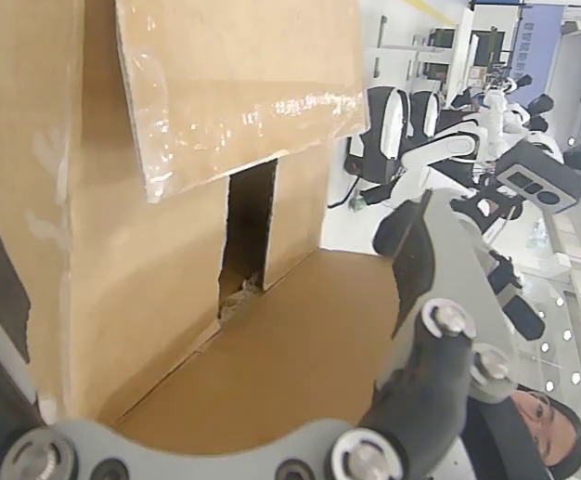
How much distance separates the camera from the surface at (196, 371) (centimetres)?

Close to 25.8 centimetres.

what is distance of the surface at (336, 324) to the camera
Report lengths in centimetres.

Its depth is about 32.4 centimetres.

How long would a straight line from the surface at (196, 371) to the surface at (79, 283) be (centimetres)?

About 11.2 centimetres, straight-line.

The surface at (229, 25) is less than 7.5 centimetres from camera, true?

No.

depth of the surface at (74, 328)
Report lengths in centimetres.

17.1 centimetres from the camera.

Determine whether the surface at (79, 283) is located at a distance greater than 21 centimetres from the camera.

No.

